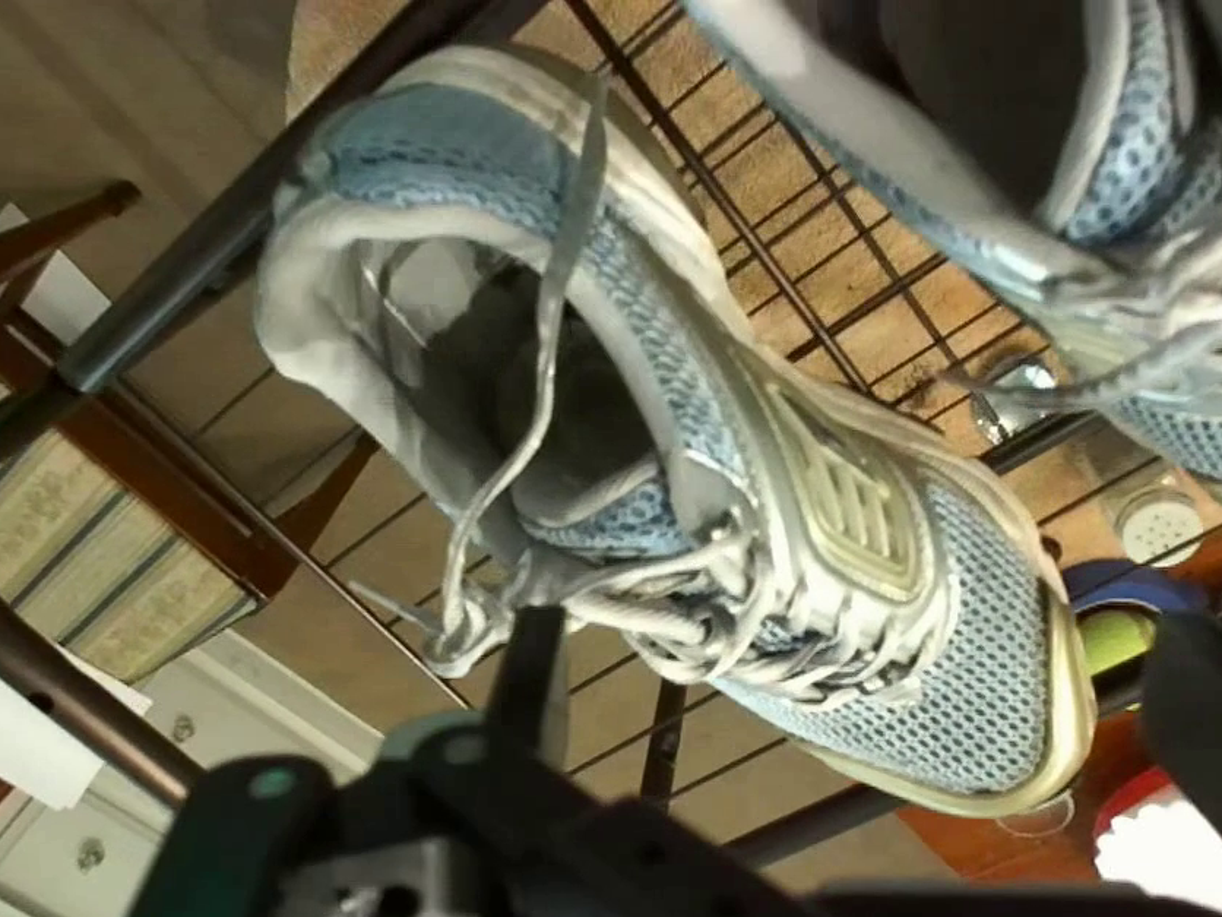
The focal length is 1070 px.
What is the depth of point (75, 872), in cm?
145.5
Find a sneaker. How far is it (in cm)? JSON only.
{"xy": [741, 517], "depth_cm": 20.9}
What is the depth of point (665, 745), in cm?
49.9
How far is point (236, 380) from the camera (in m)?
1.639
